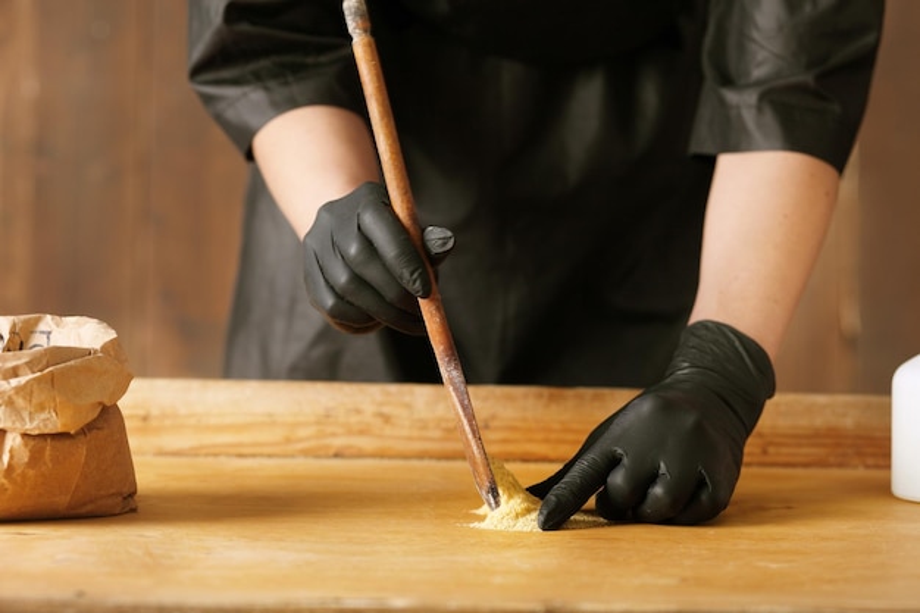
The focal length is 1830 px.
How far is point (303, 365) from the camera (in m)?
1.62
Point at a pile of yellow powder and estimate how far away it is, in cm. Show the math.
Position in the image: (522, 507)
Edge pixels: (476, 509), (604, 525)
Size in the image = √((604 - 476)² + (525 - 509)²) = 129 px
Real size ≈ 7.5 cm
Depth = focal length × real size / size in the image = 1830 × 7.5 / 129 = 106.4 cm
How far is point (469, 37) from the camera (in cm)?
147.6
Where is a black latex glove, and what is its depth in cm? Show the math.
Position in the image: (670, 438)
Edge pixels: (541, 527), (764, 353)
Size in the image = √((764 - 541)² + (527 - 353)²) = 283 px
Real size ≈ 17.0 cm
Depth = focal length × real size / size in the image = 1830 × 17.0 / 283 = 109.9 cm
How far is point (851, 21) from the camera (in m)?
1.34
